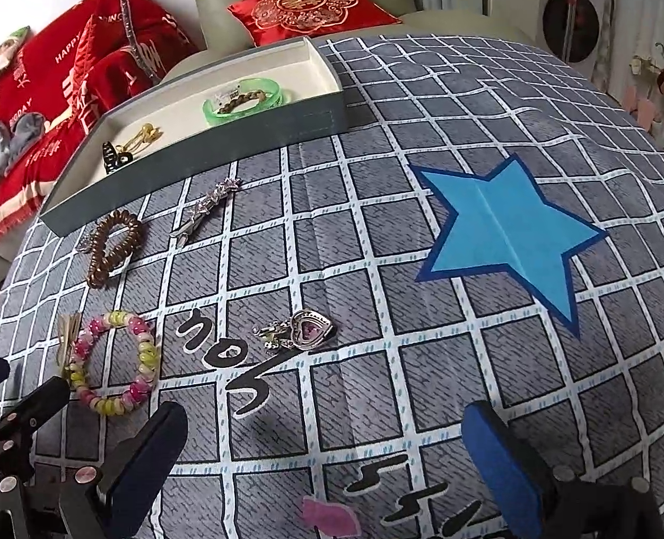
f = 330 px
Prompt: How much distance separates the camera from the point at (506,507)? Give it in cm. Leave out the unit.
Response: 6

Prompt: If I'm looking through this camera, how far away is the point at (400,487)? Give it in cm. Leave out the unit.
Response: 10

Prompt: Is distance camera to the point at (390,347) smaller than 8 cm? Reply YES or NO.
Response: NO.

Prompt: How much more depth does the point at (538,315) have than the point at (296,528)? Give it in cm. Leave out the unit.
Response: 4

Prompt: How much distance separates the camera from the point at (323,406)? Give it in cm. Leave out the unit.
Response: 13

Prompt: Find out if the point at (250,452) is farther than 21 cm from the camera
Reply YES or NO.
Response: NO.

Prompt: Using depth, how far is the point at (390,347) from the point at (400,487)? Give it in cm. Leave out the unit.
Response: 6

